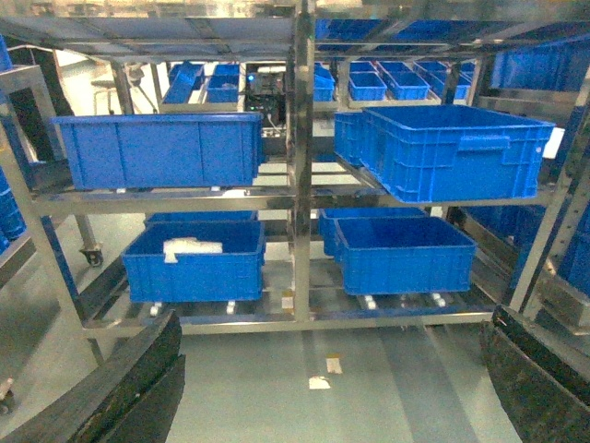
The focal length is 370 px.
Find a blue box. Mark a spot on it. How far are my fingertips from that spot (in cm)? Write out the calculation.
Where the fingertips would meet: at (336, 315), depth ≈ 10.0 cm
Blue box: at (228, 276), depth ≈ 115.4 cm
Ahead = object depth − fingertip depth = 115.4 − 10.0 = 105.4 cm
Right of the fingertips ≈ -24.1 cm
Down from the fingertips ≈ 11.8 cm
Straight-line distance = √(ahead² + right² + down²) = √(105.4² + (-24.1)² + 11.8²) = 108.8 cm
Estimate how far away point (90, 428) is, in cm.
6.4
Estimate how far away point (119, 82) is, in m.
1.41
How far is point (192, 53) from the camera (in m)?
1.17
